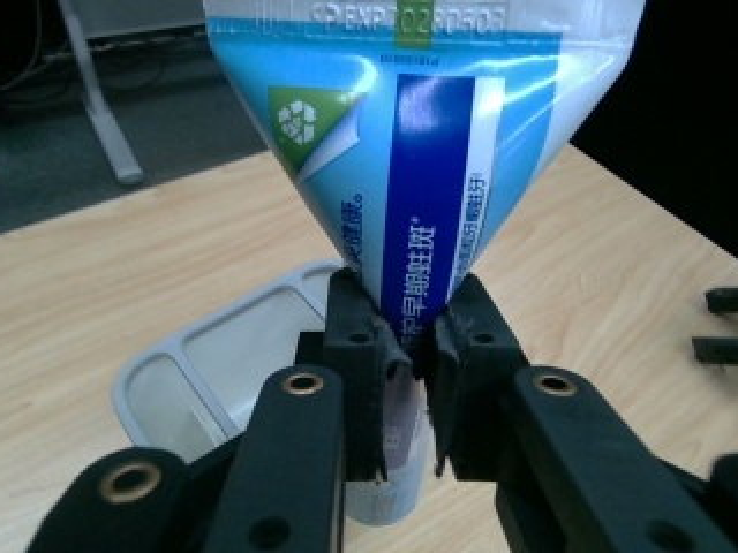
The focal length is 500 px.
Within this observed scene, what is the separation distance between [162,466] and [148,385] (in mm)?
210

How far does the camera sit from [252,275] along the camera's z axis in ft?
1.422

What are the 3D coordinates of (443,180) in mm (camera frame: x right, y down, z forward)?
(12, -15, 80)

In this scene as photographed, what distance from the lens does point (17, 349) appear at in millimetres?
358

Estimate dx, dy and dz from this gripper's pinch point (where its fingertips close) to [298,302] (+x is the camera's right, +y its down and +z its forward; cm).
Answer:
(-4.7, 0.8, 17.8)

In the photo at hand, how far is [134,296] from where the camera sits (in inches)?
15.85

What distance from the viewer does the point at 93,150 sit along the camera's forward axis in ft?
4.739

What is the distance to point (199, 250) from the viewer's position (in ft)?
1.453

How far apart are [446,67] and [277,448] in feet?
0.189

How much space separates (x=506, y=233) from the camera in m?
0.511

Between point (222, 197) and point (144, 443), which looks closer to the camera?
point (144, 443)

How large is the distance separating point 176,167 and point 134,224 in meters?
1.099

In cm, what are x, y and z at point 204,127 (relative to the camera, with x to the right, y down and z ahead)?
(-53.1, -47.9, 159.0)

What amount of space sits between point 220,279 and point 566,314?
12.04 inches

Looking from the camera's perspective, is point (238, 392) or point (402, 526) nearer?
point (238, 392)

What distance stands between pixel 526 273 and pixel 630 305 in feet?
0.320

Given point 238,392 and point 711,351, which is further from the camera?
point 711,351

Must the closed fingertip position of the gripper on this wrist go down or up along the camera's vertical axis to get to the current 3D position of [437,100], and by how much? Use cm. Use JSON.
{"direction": "up", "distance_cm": 3.4}

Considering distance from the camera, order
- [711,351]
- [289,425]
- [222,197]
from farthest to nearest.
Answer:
1. [222,197]
2. [711,351]
3. [289,425]

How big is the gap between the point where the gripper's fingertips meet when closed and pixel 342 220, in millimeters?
35

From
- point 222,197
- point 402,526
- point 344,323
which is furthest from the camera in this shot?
point 222,197

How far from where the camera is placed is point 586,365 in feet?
1.376

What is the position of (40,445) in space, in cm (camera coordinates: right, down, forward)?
(-21.6, 11.1, 31.9)

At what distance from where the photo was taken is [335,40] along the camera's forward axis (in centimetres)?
7.5

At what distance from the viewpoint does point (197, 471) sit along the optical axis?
0.214 feet

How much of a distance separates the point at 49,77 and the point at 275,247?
1.685m

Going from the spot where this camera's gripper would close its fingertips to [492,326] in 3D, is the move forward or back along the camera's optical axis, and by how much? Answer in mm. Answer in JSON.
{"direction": "back", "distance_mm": 30}
